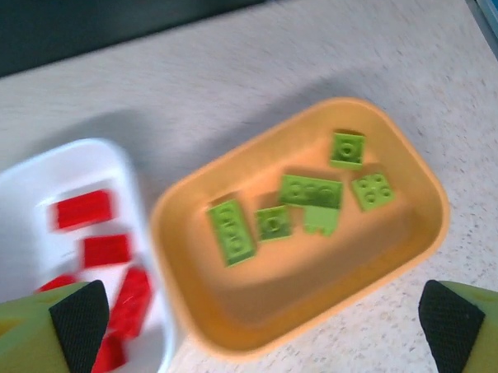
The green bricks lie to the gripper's right.
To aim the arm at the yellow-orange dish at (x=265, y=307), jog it 0.5 centimeters to the right and 18.2 centimeters down.
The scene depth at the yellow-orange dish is 31.7 centimeters.
